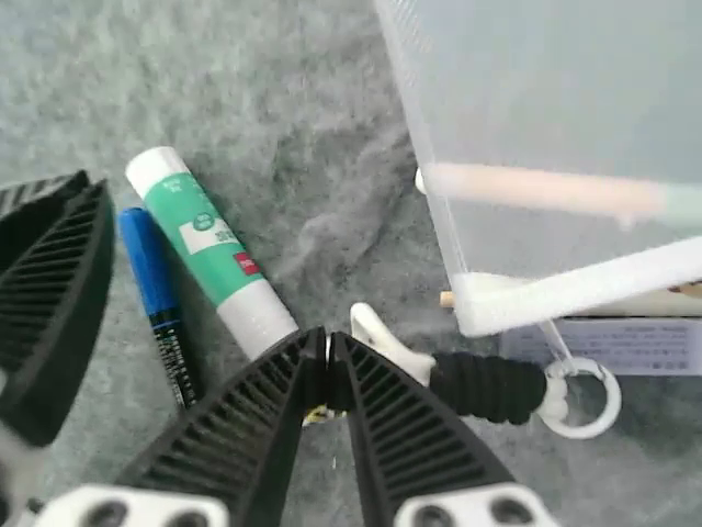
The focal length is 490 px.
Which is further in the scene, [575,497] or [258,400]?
[575,497]

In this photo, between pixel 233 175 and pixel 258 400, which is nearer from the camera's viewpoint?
pixel 258 400

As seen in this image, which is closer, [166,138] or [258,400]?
[258,400]

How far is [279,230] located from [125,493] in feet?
0.379

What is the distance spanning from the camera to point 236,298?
0.552ft

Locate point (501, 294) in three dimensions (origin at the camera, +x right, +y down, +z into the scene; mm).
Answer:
(45, 10, 160)

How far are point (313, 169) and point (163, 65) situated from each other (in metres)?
0.075

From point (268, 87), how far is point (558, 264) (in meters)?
0.119

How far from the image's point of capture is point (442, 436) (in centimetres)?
9.4

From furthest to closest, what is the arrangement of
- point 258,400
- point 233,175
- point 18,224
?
point 233,175 → point 18,224 → point 258,400

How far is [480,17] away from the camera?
16.6 centimetres

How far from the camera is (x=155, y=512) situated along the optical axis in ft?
0.235

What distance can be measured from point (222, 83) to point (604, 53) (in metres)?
0.133

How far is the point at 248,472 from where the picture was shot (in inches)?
3.29

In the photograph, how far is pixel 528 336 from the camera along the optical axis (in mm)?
159

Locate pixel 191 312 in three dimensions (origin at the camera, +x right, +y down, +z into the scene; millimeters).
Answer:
(-64, 18, 188)

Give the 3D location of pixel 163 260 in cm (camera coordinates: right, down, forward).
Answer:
(-7.5, -0.1, 19.0)

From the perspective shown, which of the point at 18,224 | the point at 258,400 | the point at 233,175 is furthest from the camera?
the point at 233,175

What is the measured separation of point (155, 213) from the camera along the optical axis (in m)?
0.178

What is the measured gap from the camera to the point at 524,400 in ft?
0.480

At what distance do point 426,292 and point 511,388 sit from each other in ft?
0.135

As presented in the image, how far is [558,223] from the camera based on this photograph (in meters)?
0.158

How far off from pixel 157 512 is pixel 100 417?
0.476ft
